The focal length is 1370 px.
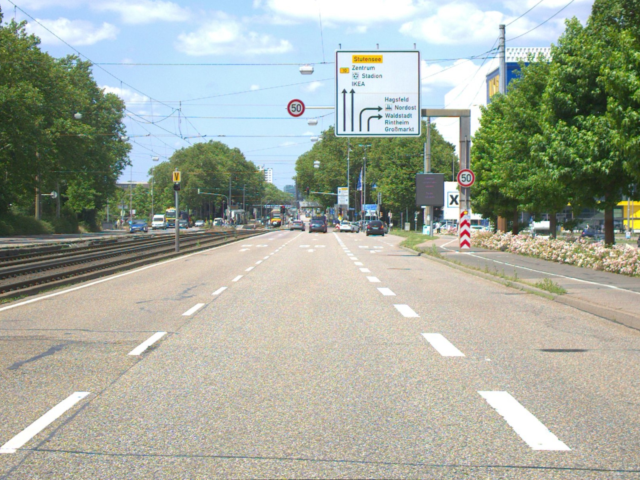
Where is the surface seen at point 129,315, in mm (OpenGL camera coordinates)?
(-2615, -1021, -18813)

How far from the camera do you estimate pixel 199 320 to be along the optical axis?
18.3 m

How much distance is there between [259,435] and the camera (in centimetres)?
896

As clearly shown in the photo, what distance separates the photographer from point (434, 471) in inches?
304

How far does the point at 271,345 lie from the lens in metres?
14.8

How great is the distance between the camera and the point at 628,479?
24.9 feet

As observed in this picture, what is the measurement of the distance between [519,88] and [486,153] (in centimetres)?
367

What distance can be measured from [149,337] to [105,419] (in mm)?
5926

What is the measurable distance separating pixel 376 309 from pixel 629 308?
3.74 m

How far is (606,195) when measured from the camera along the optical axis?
144ft

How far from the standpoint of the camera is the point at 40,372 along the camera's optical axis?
12.2 meters

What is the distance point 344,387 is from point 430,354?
2987 millimetres

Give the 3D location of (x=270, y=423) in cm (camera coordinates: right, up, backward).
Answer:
(-34, -125, -939)

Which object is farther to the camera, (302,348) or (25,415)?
(302,348)

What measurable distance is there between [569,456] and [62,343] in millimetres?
7757

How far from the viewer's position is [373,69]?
55709 millimetres

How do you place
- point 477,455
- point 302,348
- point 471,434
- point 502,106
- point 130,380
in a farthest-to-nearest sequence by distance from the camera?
point 502,106, point 302,348, point 130,380, point 471,434, point 477,455

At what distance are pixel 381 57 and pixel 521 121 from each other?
630 centimetres

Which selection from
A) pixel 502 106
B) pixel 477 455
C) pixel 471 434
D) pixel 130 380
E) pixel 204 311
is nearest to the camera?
pixel 477 455

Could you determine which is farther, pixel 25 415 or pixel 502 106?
pixel 502 106

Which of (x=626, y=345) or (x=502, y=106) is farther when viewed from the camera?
(x=502, y=106)

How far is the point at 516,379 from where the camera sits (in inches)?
475

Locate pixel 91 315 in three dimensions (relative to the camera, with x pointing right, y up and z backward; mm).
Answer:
(-3118, -1023, -18732)
